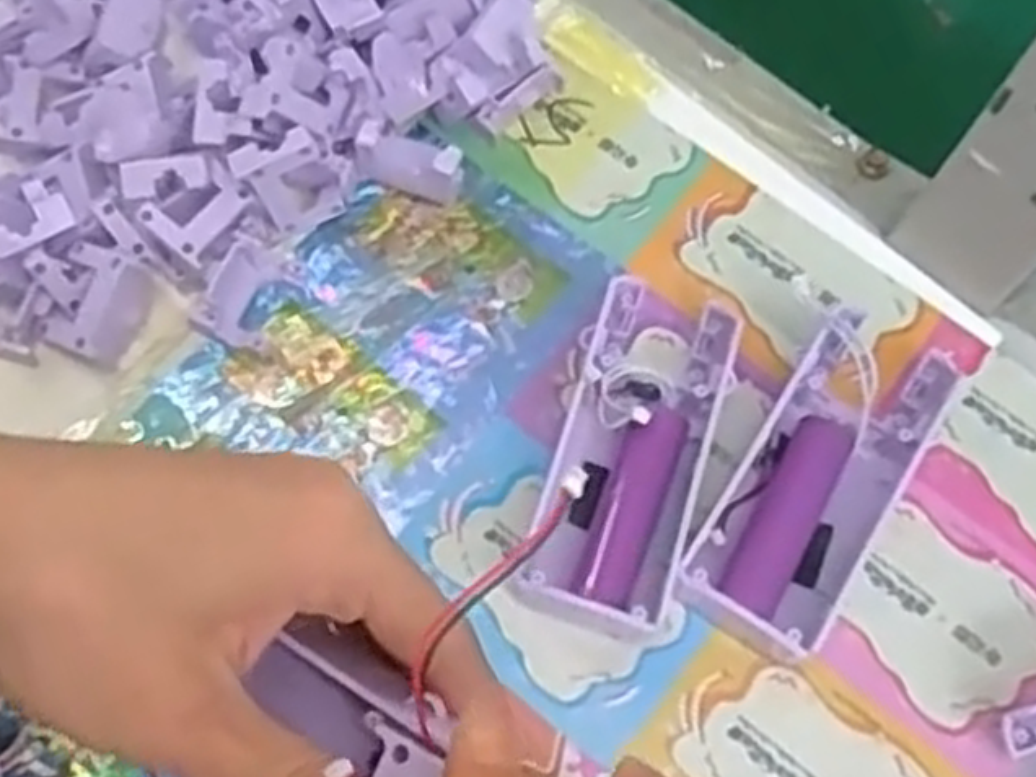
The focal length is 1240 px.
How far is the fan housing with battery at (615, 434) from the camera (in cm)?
38.1
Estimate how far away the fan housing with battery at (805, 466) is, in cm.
38.2
